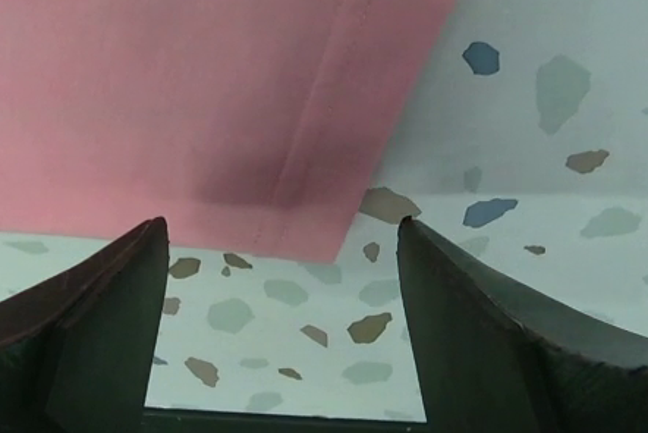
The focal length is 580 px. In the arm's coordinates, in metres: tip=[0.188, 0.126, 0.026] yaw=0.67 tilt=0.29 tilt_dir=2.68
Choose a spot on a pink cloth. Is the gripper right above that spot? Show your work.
Pink cloth: pixel (94, 18)
Spot straight below the gripper: (291, 184)
Gap right in the image ≈ -0.049 m
Gap up in the image ≈ 0.049 m
Image right, in the arm's axes = (cos(yaw), sin(yaw)) = (cos(0.67), sin(0.67)) = (0.784, 0.621)
Image up, in the arm's axes = (-sin(yaw), cos(yaw)) = (-0.621, 0.784)
Move = gap right × image right + gap up × image up = -0.049 × (0.784, 0.621) + 0.049 × (-0.621, 0.784) = (-0.069, 0.008) m
Target = tip + move = (0.188, 0.126) + (-0.069, 0.008) = (0.119, 0.134) m
Length of the move = √((-0.069)² + 0.008²) = 0.069 m
Lined up (within 0.02 m)? 0.069 ≥ 0.02, so no
